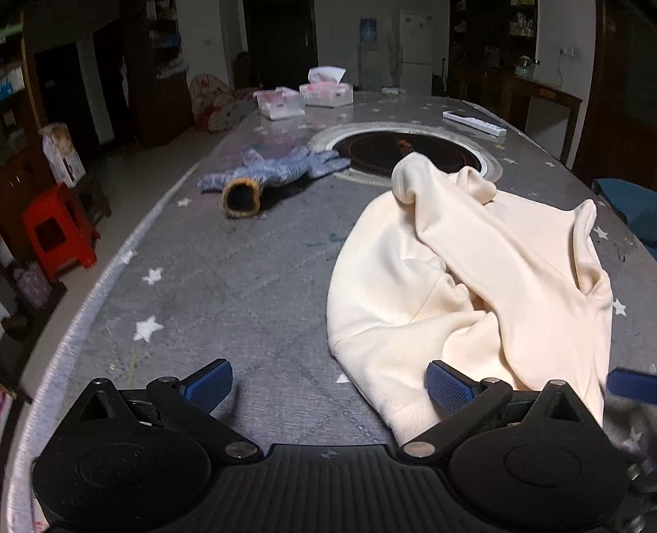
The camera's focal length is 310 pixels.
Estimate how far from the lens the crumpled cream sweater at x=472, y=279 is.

Estimated at 19 cm.

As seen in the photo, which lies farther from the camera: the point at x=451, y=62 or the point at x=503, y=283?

The point at x=451, y=62 is further.

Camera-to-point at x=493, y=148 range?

Estimated at 47 cm.

